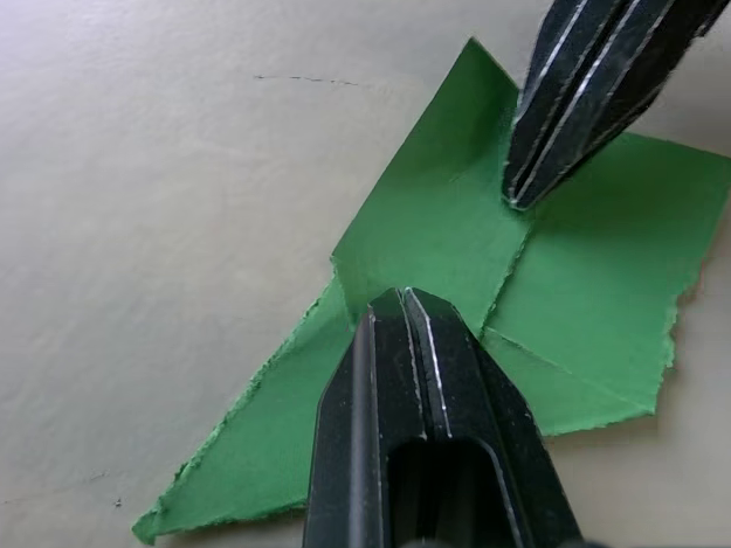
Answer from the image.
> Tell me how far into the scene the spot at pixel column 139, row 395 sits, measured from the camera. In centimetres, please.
I'd estimate 9.6 cm.
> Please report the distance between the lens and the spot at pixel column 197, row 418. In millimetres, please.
Approximately 93 mm.
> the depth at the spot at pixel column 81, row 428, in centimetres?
Roughly 9.2 cm from the viewpoint.
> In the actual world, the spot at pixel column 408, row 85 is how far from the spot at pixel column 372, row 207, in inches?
It's about 2.1 in.
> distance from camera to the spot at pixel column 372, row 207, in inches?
4.6 in from the camera.
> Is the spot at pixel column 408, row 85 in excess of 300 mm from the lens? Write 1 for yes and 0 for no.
0
